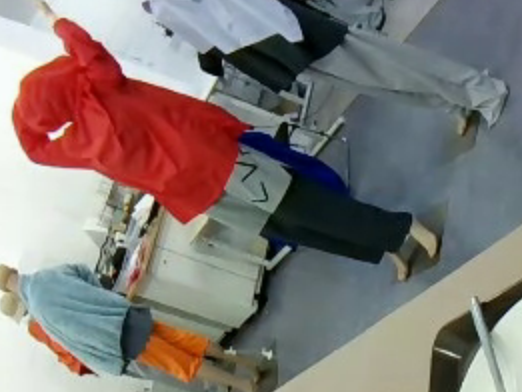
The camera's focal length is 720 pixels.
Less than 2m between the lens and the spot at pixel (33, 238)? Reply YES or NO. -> NO.
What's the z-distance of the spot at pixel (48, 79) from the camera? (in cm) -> 266.6cm.
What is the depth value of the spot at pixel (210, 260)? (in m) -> 4.528m.
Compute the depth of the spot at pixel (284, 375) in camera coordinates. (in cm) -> 379.0cm.
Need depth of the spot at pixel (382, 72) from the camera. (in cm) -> 258.6cm.
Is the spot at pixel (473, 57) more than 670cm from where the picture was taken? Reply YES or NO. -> NO.
